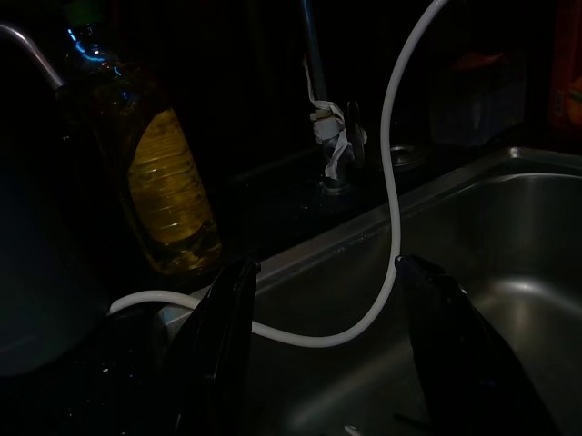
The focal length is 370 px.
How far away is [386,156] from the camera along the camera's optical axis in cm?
41.0

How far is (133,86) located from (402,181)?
0.324 m

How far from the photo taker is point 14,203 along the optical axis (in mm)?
265

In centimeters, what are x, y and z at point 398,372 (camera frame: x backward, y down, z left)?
(-45.1, 19.6, -12.9)

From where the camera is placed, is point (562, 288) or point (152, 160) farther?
point (562, 288)

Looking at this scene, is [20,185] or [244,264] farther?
[20,185]

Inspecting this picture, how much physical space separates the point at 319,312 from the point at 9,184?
0.312 m

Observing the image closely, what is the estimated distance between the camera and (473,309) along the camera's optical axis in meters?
0.079

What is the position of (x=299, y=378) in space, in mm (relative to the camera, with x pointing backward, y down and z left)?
(-413, 185, -6)

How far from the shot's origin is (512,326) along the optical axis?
0.485 meters

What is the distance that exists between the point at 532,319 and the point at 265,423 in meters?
0.366

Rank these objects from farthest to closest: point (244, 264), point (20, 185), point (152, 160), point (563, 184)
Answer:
point (563, 184), point (152, 160), point (20, 185), point (244, 264)

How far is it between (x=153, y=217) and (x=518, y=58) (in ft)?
1.666

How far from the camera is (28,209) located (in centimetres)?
27.5

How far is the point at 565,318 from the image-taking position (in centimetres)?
46.1

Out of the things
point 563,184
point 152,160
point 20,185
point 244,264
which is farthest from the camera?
point 563,184

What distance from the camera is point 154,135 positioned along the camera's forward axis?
338 mm

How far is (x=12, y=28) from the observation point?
0.191 metres

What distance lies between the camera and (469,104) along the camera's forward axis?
0.481 m

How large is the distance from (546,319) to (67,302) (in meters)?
0.545

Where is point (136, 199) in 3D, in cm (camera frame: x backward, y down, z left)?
(-36.0, -1.5, 15.5)

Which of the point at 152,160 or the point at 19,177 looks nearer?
the point at 19,177
